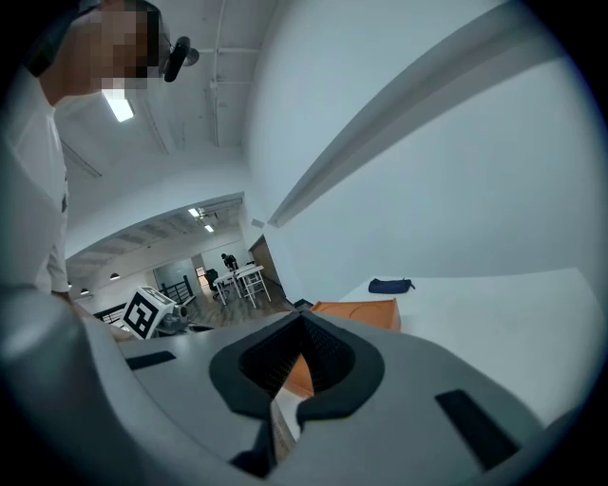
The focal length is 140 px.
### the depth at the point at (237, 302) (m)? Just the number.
3.52

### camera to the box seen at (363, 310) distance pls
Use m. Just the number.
0.33

